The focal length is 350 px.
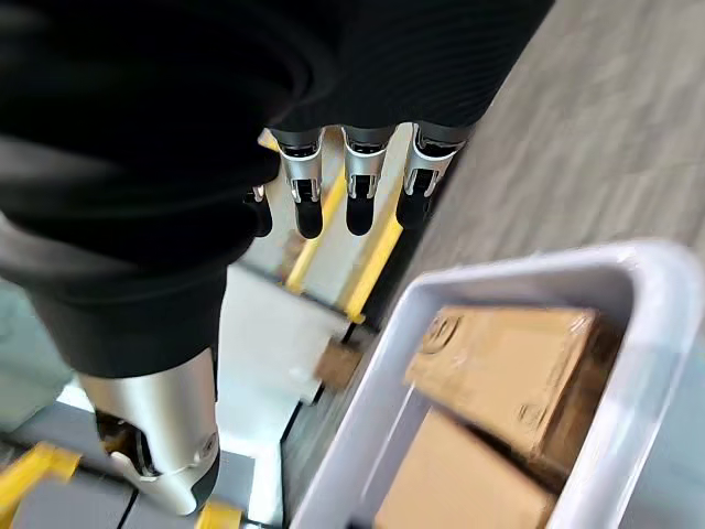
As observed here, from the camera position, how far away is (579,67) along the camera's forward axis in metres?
1.024

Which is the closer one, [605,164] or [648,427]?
[648,427]

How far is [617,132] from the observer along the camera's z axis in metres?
0.822

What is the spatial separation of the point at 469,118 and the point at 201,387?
0.094 metres

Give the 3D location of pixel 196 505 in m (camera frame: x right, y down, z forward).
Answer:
(-0.040, 0.065, 0.101)

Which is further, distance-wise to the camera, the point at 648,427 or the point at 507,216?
the point at 507,216

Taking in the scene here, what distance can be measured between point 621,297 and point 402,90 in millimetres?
258

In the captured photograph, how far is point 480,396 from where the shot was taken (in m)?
0.311

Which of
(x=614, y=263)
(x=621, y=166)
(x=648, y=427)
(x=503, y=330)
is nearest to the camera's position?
(x=648, y=427)

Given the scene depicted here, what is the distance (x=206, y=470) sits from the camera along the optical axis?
0.321 ft

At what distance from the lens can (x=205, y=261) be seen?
5.9cm

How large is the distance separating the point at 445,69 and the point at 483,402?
0.298 meters

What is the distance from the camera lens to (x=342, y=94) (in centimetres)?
7.4

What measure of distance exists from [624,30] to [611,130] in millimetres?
350

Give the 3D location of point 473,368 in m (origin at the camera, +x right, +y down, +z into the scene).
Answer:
(0.132, 0.084, 0.335)

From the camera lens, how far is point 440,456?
0.357 meters

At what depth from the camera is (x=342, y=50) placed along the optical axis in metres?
0.060

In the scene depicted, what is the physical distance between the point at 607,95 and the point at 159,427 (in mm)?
1207

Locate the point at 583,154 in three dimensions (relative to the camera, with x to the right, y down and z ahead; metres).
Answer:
(0.622, -0.318, 0.878)

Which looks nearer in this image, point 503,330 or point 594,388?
point 594,388

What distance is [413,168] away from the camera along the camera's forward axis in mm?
145

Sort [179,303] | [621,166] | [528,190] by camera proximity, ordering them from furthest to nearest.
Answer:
1. [528,190]
2. [621,166]
3. [179,303]

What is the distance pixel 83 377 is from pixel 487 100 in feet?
0.356
